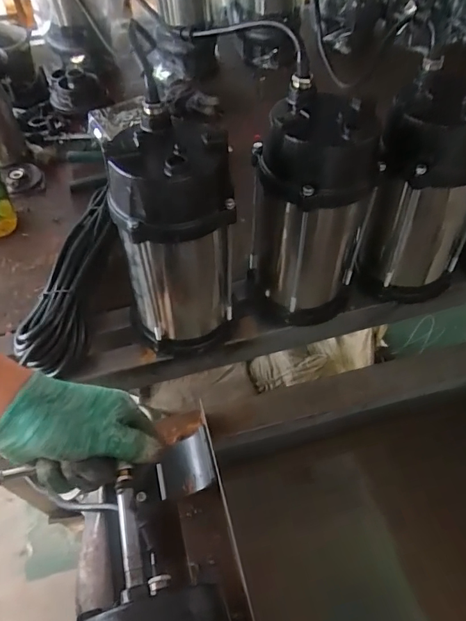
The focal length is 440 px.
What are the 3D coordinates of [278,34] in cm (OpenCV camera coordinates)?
(10.3, -63.1, 100.9)

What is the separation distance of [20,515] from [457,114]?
1.349m

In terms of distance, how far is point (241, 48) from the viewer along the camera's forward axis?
1.095 metres

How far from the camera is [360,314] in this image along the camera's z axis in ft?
2.044

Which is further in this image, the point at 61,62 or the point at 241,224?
the point at 61,62

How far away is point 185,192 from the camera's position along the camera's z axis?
1.278 ft

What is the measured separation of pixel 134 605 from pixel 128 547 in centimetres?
3.9

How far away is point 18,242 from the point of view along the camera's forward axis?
28.68 inches

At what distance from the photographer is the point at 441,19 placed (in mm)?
1104

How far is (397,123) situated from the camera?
17.70 inches

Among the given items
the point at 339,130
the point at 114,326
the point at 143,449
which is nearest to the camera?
the point at 143,449

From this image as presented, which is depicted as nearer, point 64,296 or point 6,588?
point 64,296

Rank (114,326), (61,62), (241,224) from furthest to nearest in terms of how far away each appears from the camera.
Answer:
(61,62) → (241,224) → (114,326)

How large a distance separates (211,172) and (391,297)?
0.335 m

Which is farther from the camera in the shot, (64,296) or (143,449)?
(64,296)

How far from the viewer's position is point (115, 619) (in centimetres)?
30.2

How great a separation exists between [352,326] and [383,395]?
0.144 metres

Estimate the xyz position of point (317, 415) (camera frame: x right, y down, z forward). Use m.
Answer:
(0.099, 0.122, 0.515)

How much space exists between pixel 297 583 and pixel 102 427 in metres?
0.364

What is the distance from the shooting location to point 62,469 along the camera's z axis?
1.183 feet

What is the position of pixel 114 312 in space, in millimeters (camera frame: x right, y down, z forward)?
(-168, 3, 624)

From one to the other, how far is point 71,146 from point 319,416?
28.48 inches

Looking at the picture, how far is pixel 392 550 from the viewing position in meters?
0.562
